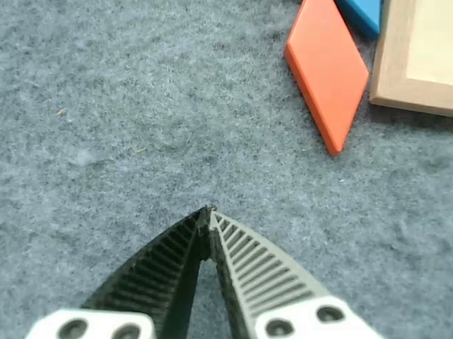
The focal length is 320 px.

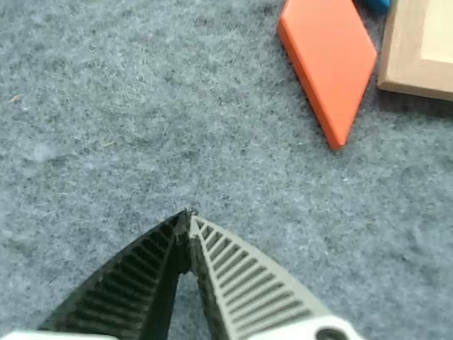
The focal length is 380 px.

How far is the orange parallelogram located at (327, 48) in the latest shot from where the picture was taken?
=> 12.8 cm
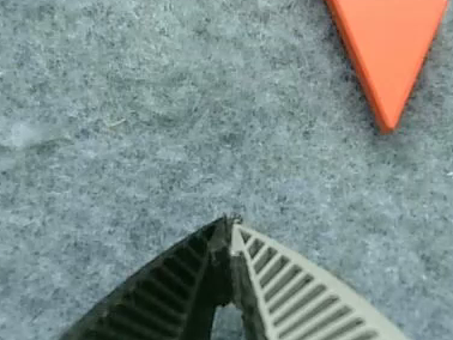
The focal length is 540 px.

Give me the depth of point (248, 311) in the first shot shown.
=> 7.8 cm
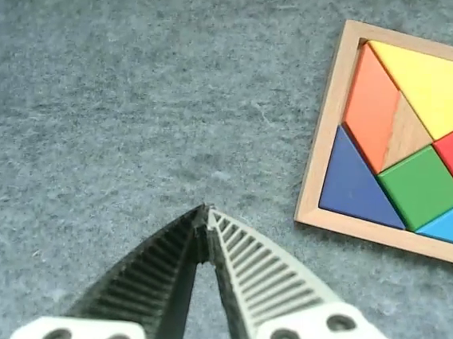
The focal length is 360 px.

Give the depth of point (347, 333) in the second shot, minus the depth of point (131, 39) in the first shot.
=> -6.8 cm
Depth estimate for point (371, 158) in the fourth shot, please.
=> 19.7 cm
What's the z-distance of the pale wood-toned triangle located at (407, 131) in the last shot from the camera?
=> 19.8 cm
